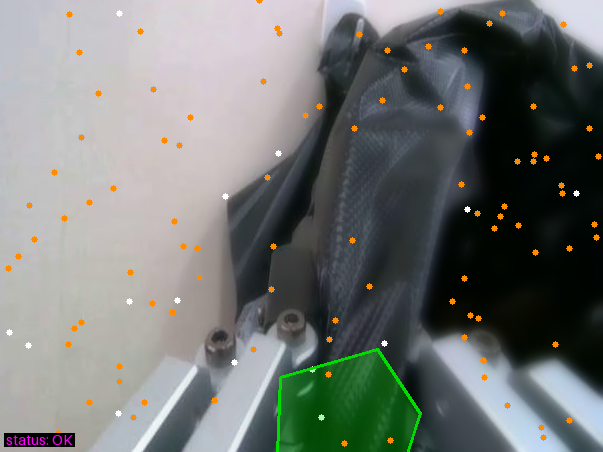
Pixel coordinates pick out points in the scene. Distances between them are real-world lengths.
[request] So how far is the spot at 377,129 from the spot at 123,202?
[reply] 11.5 inches
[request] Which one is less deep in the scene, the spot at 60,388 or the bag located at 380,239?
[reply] The bag located at 380,239
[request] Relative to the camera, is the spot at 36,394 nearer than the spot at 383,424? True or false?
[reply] False
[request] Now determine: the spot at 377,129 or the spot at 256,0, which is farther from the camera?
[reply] The spot at 256,0
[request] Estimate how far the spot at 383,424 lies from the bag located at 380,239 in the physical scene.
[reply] 1.4 inches
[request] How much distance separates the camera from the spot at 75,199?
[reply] 12.2 inches
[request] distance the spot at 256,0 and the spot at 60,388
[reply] 13.3 inches
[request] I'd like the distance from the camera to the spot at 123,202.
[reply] 12.8 inches
